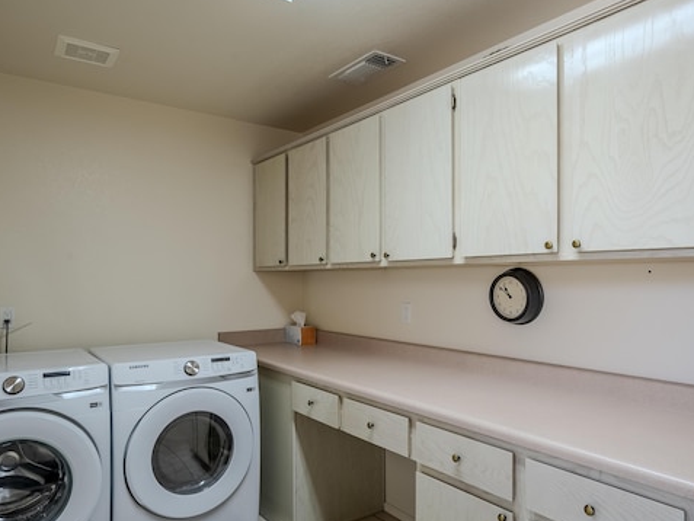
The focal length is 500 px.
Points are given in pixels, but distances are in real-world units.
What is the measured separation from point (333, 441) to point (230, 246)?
1.47 m

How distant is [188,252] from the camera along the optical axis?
126 inches

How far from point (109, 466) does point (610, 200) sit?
87.3 inches

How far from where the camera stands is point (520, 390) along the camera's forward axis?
6.22 feet

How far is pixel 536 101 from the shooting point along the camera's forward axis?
1.72 meters

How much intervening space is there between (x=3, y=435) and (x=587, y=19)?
2.51 meters

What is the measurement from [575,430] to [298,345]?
2155mm

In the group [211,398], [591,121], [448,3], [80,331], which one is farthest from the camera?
[80,331]

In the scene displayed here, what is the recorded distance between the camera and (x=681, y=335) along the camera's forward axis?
1604 mm

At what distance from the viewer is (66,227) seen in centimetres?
281

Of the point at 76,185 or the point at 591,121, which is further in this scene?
the point at 76,185

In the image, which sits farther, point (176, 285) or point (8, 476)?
point (176, 285)

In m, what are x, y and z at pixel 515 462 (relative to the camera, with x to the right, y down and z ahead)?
(0.49, 0.58, 1.41)

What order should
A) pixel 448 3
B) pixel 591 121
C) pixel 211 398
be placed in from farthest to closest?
pixel 211 398
pixel 448 3
pixel 591 121

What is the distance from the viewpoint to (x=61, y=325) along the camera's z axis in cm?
278

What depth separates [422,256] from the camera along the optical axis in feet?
7.10

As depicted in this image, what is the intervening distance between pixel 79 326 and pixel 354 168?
1765mm

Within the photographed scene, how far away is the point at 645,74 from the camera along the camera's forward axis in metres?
1.44

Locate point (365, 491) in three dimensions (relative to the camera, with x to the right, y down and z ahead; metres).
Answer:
(0.11, 1.29, 2.74)

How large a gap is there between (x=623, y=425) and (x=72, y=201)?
285 cm

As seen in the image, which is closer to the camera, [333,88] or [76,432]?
[76,432]

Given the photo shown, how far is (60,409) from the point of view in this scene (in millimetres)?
2036

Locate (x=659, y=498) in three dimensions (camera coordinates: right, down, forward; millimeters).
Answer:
(719, 547, 1101)
